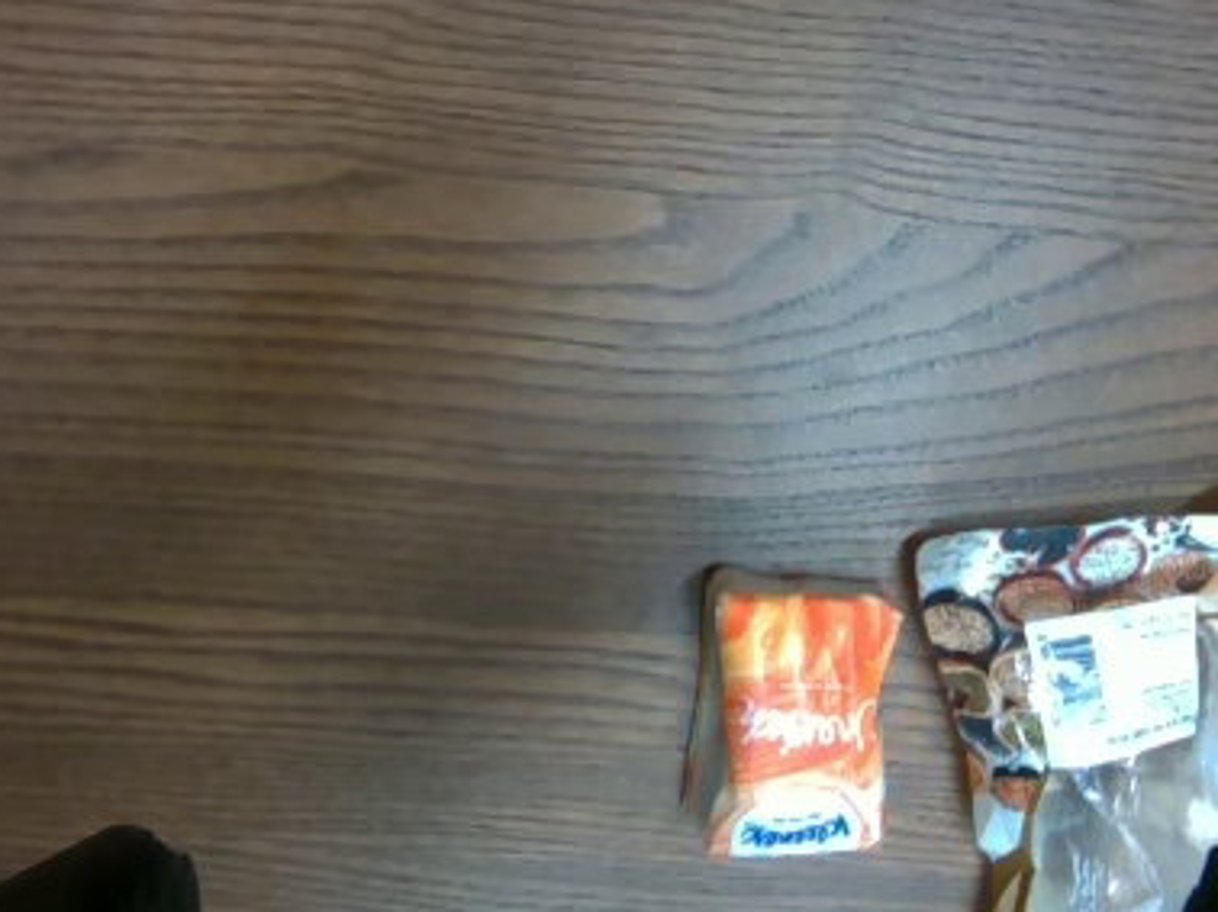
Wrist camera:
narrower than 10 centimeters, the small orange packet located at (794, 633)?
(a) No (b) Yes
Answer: b
